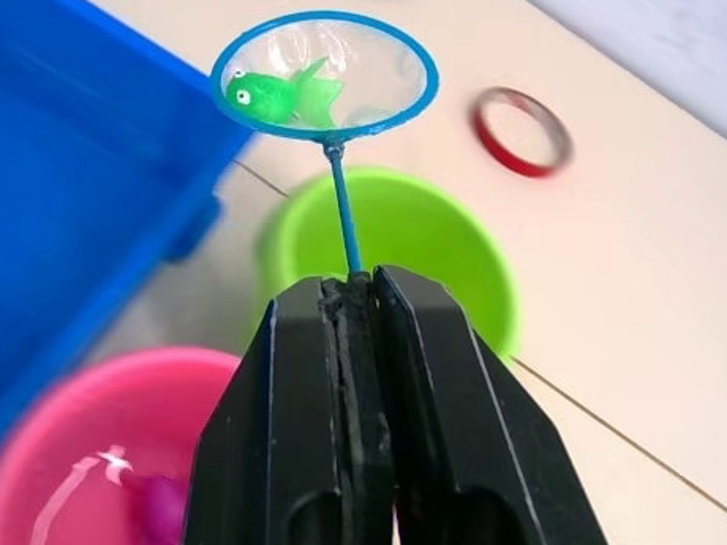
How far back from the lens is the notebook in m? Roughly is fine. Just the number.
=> notebook not found
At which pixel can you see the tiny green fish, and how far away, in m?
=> (282, 97), 0.19 meters
